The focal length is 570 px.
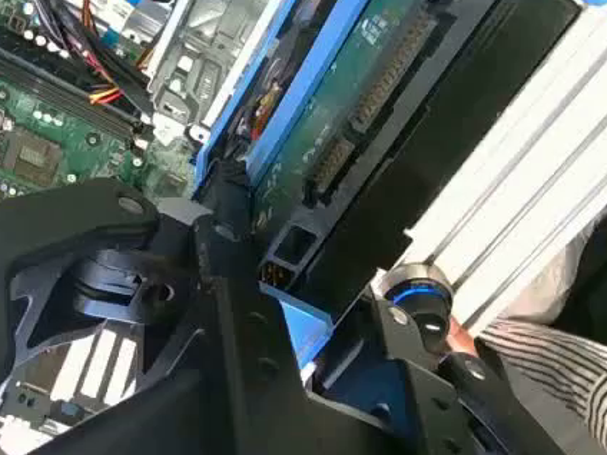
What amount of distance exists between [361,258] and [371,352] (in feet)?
0.06

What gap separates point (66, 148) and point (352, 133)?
39.0cm

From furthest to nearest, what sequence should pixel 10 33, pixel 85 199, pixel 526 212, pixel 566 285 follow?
pixel 566 285 > pixel 526 212 > pixel 10 33 > pixel 85 199

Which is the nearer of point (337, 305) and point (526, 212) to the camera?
point (337, 305)

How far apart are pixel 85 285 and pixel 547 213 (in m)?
0.49

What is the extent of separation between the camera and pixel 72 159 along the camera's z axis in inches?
17.61

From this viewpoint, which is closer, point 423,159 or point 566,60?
point 423,159

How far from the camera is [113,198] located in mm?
104

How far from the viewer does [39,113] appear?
0.42 metres

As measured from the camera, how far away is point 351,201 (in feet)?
0.38

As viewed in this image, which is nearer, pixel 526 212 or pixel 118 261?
pixel 118 261

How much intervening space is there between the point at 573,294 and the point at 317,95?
743 mm

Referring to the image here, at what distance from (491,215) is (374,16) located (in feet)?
1.42

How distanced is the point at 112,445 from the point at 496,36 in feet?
0.28

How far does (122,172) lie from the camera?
1.494ft

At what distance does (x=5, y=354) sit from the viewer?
63mm

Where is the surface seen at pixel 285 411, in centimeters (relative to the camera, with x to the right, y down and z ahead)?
(-0.2, 2.4, 7.3)

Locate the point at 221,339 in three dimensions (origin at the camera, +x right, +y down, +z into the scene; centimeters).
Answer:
(-1.2, 1.6, 8.1)

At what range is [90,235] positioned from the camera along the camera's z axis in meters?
0.09

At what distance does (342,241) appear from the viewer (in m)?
0.12

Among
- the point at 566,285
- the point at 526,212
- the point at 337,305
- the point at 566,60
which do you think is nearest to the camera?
the point at 337,305

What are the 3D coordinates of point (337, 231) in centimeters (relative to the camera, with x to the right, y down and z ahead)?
(0.7, 0.1, 11.7)

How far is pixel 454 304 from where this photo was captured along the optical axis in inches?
22.27
